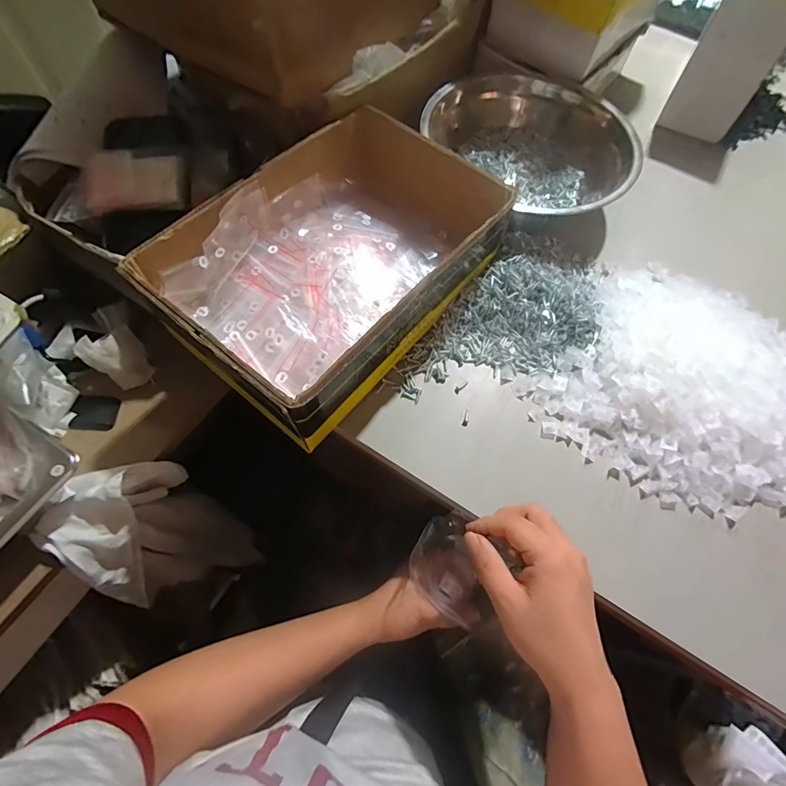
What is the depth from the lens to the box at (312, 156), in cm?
39.6
